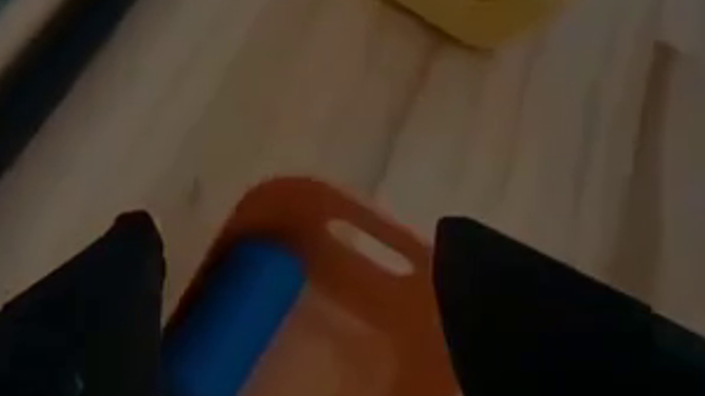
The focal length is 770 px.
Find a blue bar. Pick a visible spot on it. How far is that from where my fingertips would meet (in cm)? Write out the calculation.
Where the fingertips would meet: pixel (312, 257), depth ≈ 11.0 cm
Blue bar: pixel (234, 328), depth ≈ 25.3 cm
Ahead = object depth - fingertip depth = 25.3 - 11.0 = 14.3 cm
Right of the fingertips ≈ -1.2 cm
Down from the fingertips ≈ 4.9 cm
Straight-line distance = √(ahead² + right² + down²) = √(14.3² + (-1.2)² + 4.9²) = 15.2 cm
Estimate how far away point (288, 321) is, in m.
0.287
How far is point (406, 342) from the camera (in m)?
0.284
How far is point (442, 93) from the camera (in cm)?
36.8
